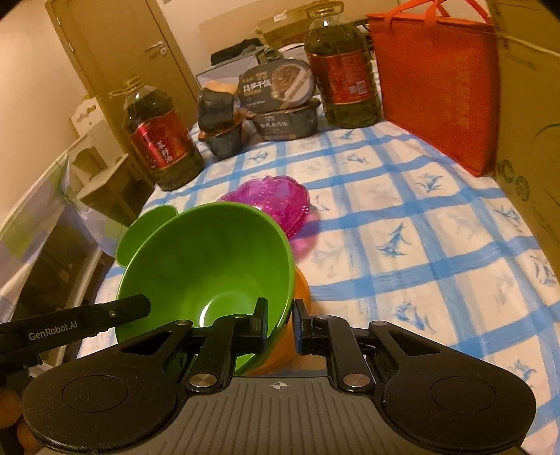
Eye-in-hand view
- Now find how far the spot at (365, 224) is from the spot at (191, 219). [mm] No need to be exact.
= 279
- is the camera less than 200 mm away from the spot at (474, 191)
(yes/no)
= no
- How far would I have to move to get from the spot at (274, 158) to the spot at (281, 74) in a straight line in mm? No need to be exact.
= 217
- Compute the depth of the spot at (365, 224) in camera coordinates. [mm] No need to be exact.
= 389
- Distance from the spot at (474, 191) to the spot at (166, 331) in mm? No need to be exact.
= 475
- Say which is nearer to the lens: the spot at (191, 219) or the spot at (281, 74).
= spot at (191, 219)
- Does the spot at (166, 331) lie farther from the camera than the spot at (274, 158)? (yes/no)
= no
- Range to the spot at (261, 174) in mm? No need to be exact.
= 578
